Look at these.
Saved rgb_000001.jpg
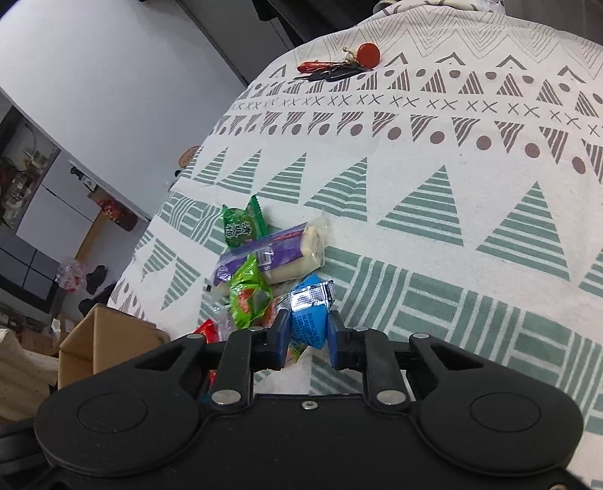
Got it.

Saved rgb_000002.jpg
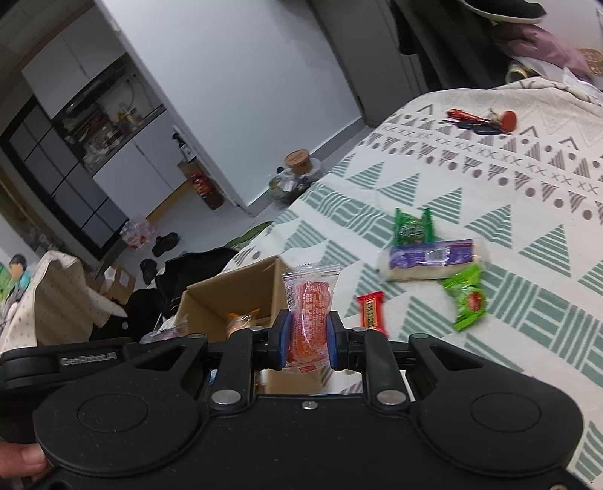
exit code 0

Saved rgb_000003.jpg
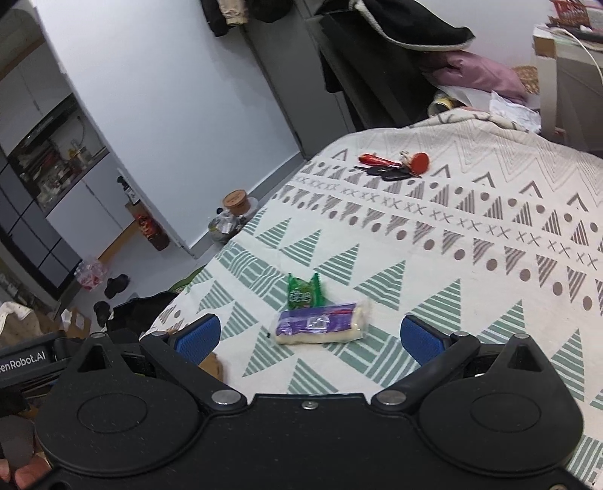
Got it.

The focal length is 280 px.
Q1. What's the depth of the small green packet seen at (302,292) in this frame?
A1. about 363 millimetres

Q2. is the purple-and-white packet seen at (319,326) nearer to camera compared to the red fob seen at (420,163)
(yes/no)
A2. yes

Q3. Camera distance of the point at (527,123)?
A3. about 445 millimetres

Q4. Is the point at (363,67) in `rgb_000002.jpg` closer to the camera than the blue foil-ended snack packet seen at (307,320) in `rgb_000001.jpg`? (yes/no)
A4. no

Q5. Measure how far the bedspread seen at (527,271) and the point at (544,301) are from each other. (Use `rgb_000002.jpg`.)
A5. about 41 millimetres

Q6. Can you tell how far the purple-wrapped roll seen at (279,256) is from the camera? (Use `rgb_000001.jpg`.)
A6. about 226 millimetres

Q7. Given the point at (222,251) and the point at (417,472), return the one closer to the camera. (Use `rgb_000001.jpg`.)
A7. the point at (417,472)

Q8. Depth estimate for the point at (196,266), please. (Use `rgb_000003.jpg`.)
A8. about 1403 millimetres

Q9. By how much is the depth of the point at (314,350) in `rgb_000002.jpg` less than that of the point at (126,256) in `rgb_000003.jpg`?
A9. 1786 millimetres

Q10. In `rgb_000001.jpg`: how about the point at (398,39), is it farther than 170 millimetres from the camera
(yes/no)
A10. yes

